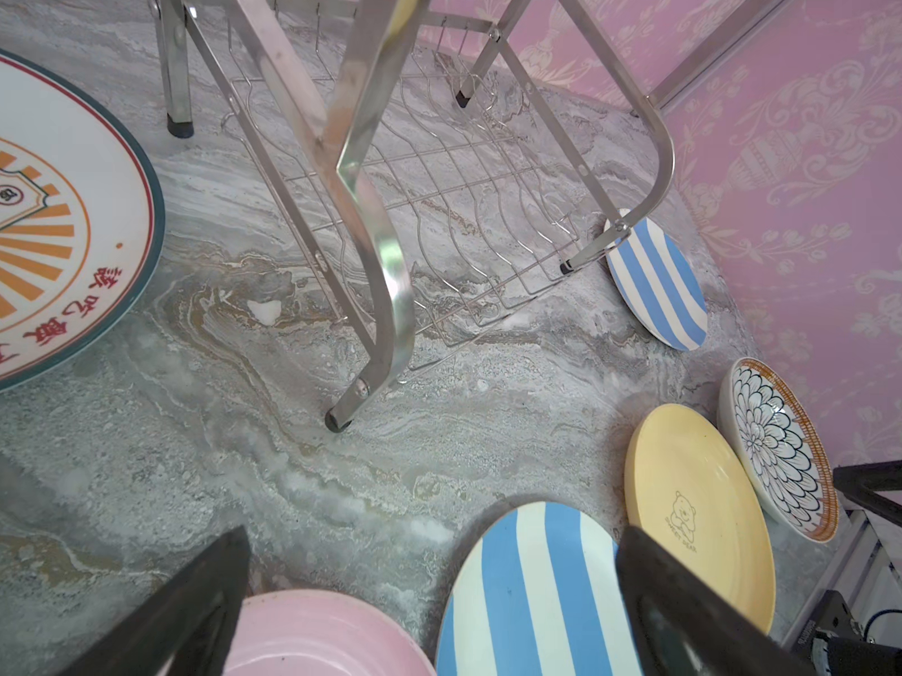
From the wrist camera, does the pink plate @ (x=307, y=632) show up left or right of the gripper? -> left
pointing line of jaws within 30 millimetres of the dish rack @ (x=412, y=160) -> no
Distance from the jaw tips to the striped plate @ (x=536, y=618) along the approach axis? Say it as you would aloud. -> ninety millimetres
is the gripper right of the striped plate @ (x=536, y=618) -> no
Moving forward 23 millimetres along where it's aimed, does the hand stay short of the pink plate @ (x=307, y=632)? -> yes
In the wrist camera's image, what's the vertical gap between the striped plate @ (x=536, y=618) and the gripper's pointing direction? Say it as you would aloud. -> down by two hundred millimetres
